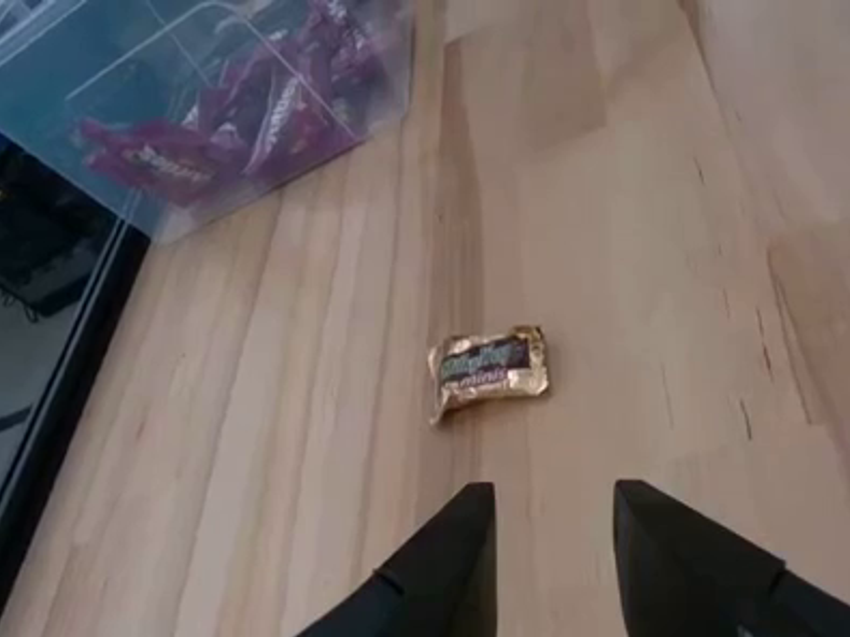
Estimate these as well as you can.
The gripper's remaining advance to be level with the gold wrapper at column 485, row 366 is 5.9 in.
The side offset from the fingertips to the gold wrapper at column 485, row 366 works out to 0.4 in left.
